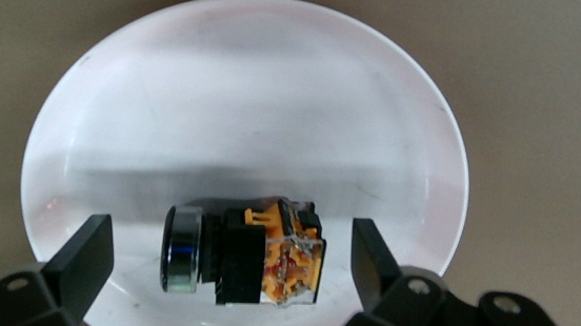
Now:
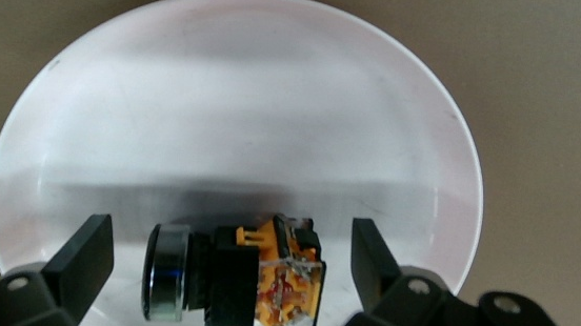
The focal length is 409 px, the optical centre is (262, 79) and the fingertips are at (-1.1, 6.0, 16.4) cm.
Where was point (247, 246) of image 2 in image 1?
[255, 226]
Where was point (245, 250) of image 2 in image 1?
[252, 229]
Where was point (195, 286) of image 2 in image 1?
[208, 261]
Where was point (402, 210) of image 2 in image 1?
[396, 194]
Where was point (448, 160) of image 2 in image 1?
[438, 149]
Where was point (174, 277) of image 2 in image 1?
[189, 253]
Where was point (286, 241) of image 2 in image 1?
[290, 221]
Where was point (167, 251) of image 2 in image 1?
[183, 230]
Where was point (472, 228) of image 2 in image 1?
[459, 209]
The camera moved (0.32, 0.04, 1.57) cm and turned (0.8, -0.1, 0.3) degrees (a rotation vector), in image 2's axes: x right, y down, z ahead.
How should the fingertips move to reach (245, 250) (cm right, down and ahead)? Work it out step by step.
Same point in image 1: (252, 229)
Lens distortion: small, but there's too little parallax to triangulate reliably
Depth ≈ 15.2 cm
Right of the camera = (x - centre x) × depth / focal length = (245 - 262) × 15.2 / 409 = -0.6 cm
Down from the camera = (y - centre y) × depth / focal length = (250 - 79) × 15.2 / 409 = 6.4 cm
Offset = (right, down, depth) - fingertips = (-0.6, 6.4, 15.2) - (-1.1, 6.0, 16.4) = (0.5, 0.4, -1.2) cm
Is that point where the fingertips would close? yes
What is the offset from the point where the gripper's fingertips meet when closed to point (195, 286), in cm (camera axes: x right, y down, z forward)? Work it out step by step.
Same point in image 1: (208, 261)
Lens distortion: small
Corrected for the turn = (208, 261) rotated by (-0.8, 0.1, -0.3) degrees = (209, 268)
Parallax in y = 268 - 286 = -18 px
Pixels from centre = 268 - 79 = 189 px
Depth = (focal length × move down - pixels from centre × move ahead) / parallax = (409 × 0.04 - 189 × 1.57) / (-18) = (16.36 - 296.73) / (-18) = -280.37 / (-18) = 15.6 cm
Right of the camera = (x - centre x) × depth / focal length = (195 - 262) × 15.6 / 409 = -2.6 cm
Down from the camera = (y - centre y) × depth / focal length = (286 - 79) × 15.6 / 409 = 7.9 cm
Offset = (right, down, depth) - fingertips = (-2.6, 7.9, 15.6) - (-1.1, 6.0, 16.4) = (-1.5, 1.9, -0.8) cm
Is that point where the fingertips would close? no
